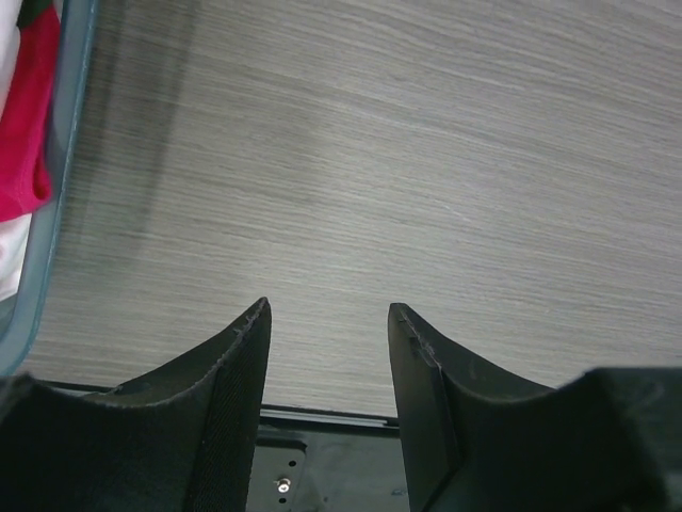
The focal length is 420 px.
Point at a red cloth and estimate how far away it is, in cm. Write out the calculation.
Pixel: (25, 178)
Endpoints: (22, 213), (32, 24)
Size in pixels = sqrt((32 - 22)^2 + (213 - 24)^2) = 189 px
Actual size: about 7.8 cm
Distance = focal length * actual size / size in pixels = 420 * 7.8 / 189 = 17.3 cm
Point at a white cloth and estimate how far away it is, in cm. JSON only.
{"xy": [13, 229], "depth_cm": 21.8}
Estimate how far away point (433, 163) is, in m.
0.275
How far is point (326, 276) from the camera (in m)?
0.291
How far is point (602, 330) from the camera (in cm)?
34.5
